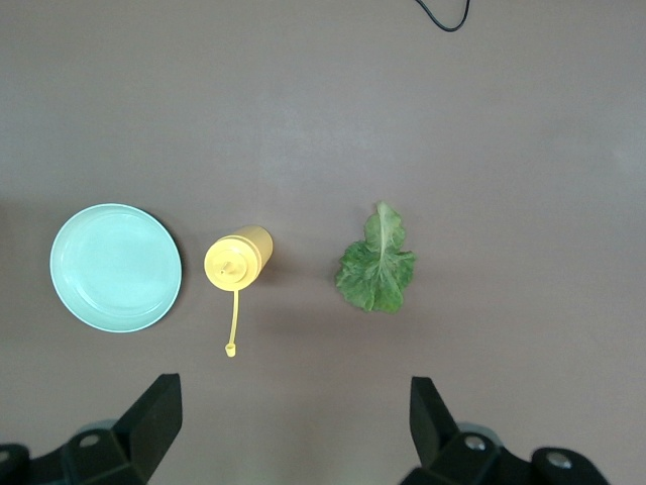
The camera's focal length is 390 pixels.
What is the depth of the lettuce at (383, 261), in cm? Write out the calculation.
Physical size ≈ 13.6 cm
Endpoints: (354, 305), (404, 232)
Size in the image = sqrt((404 - 354)^2 + (305 - 232)^2) = 88 px
Depth = focal length * physical size / size in the image = 390 * 13.6 / 88 = 60.3 cm
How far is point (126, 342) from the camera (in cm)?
62.7
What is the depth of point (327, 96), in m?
0.578
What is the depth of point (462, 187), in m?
0.595
